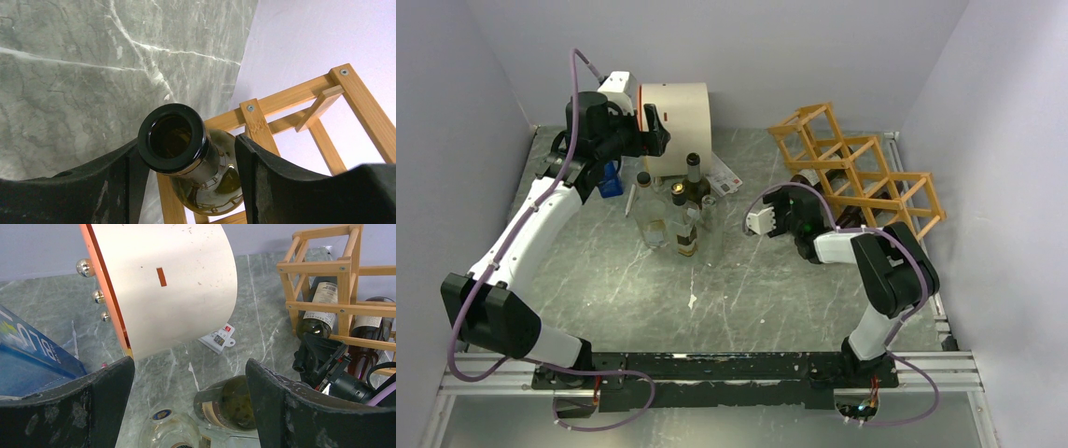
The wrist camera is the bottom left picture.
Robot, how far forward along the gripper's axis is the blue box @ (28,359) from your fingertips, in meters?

0.022 meters.

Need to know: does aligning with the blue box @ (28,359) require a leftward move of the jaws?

Yep.

